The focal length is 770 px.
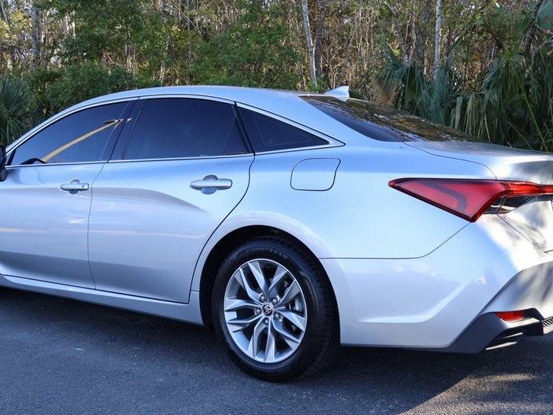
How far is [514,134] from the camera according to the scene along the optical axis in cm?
925

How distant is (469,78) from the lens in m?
10.5

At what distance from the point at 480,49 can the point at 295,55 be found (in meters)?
5.94

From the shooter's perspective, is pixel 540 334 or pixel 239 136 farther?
pixel 239 136

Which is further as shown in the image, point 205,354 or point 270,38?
point 270,38

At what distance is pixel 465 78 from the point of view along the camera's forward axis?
34.5 ft

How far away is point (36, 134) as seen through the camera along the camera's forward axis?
5.67 m

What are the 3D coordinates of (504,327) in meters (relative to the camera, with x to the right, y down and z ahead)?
(1.04, 0.55, 3.54)

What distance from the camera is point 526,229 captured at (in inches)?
147

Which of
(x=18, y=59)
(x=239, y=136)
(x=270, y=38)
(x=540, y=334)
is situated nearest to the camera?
(x=540, y=334)

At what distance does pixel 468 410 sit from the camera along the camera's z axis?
149 inches

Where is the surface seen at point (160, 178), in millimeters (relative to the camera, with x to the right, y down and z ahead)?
(-692, -175, 4584)

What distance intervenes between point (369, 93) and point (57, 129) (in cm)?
611

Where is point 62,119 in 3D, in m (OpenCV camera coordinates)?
(-1.55, -0.64, 5.54)

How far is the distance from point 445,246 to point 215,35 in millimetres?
15240

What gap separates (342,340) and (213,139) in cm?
147

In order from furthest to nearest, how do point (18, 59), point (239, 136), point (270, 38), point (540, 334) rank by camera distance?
point (18, 59)
point (270, 38)
point (239, 136)
point (540, 334)

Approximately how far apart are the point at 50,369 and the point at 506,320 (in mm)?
2536

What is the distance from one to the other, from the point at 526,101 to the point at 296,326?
582 cm

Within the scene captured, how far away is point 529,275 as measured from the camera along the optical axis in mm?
3619

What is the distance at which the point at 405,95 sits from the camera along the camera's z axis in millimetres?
10085

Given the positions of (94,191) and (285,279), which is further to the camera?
(94,191)

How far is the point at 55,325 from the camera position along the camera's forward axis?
542 cm
